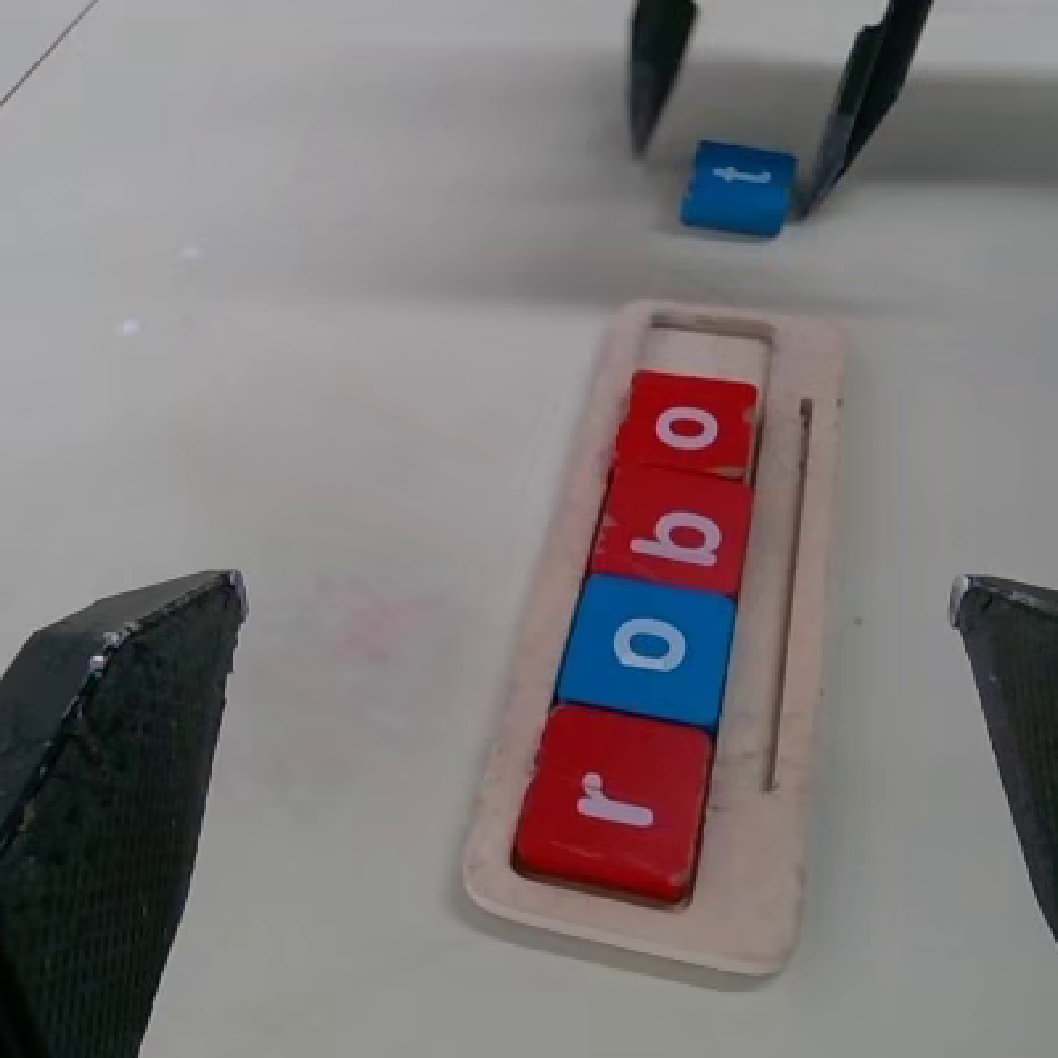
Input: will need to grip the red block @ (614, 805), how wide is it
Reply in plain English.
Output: It measures about 3.0 cm.
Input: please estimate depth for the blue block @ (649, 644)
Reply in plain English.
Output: It's 20.5 cm away.
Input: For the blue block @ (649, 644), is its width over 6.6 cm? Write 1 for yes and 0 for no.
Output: 0
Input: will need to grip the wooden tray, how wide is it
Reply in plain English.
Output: Close to 6.0 cm.
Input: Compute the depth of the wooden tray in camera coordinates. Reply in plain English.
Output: Somewhere near 17.4 cm.
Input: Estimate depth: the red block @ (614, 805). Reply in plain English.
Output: The depth is 18.4 cm.
